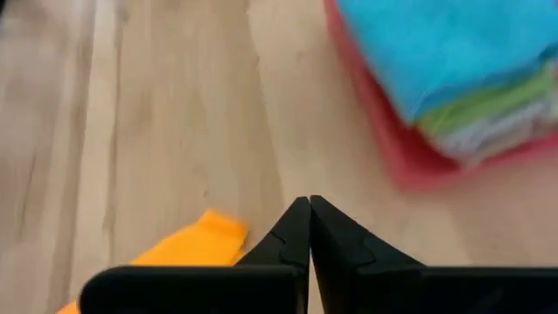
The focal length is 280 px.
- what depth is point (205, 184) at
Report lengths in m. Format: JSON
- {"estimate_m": 0.300}
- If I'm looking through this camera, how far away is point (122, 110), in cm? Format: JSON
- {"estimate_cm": 36.2}
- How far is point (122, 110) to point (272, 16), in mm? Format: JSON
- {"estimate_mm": 228}
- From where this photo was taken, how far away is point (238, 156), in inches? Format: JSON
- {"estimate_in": 12.0}
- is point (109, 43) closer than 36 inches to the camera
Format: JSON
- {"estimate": true}
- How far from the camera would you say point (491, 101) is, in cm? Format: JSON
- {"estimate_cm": 20.2}
